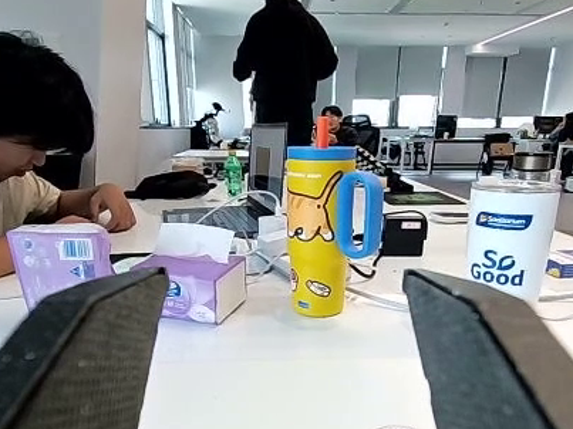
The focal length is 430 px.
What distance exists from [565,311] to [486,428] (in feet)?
1.920

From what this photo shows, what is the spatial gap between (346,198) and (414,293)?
40.8cm

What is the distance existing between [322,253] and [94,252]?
258 mm

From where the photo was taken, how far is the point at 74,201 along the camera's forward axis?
3.445 ft

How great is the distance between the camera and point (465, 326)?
69 millimetres

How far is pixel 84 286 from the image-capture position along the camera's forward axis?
2.91 inches

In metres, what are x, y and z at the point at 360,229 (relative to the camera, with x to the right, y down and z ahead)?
(0.090, 0.019, 0.525)

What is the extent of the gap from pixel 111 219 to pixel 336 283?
0.635m

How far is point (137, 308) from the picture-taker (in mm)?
81

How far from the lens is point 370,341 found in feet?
1.526

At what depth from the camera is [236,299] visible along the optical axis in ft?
1.808

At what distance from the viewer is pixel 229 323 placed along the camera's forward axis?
1.674 ft

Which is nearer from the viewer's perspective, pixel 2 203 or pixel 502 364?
pixel 502 364

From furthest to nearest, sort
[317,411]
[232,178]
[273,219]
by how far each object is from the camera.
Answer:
1. [232,178]
2. [273,219]
3. [317,411]

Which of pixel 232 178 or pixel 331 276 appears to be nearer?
pixel 331 276

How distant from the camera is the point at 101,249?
47.5cm

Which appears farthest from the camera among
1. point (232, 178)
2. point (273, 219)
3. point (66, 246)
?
point (232, 178)

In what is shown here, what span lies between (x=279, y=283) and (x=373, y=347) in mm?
225

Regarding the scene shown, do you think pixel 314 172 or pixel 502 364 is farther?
pixel 314 172

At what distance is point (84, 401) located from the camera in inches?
2.46

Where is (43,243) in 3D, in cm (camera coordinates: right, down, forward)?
(-26.5, 3.2, 46.5)

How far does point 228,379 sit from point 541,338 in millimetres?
365

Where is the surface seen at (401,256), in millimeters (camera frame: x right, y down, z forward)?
(211, 78, 785)
